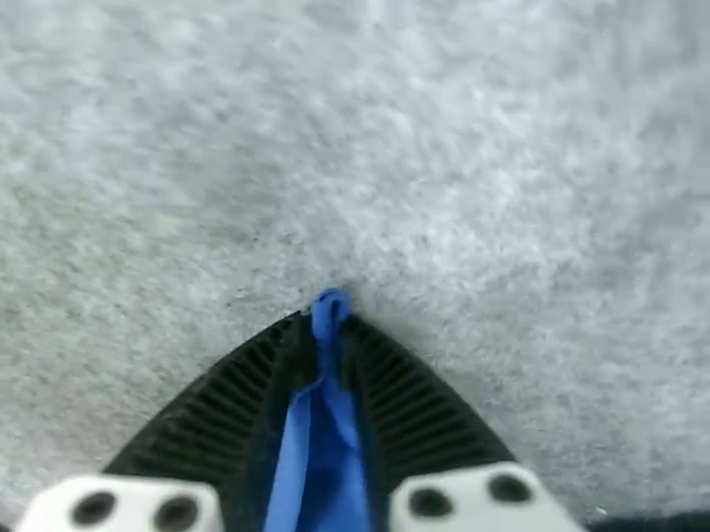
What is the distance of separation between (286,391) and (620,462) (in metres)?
0.113

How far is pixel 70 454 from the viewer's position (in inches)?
7.65

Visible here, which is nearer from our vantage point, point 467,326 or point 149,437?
point 149,437

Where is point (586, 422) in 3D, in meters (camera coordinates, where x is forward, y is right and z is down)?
(0.148, 0.069, 0.048)

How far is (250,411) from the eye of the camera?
3.79 inches

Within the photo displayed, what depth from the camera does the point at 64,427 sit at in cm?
18.3

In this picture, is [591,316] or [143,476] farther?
[591,316]

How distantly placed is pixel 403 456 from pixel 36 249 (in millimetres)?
109

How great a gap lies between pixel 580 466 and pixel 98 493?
0.471 ft

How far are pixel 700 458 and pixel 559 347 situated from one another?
0.066m

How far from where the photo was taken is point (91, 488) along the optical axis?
76mm

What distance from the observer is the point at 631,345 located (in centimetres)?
12.7

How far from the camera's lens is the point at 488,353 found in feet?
0.446

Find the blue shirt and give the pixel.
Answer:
(316, 442)

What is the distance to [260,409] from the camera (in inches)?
3.81

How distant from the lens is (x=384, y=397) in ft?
0.336

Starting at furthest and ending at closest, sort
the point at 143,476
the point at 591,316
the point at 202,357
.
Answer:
the point at 202,357 > the point at 591,316 > the point at 143,476

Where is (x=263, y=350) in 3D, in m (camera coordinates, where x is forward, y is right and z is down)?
(0.115, -0.019, 0.021)

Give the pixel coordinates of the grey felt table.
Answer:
(521, 145)
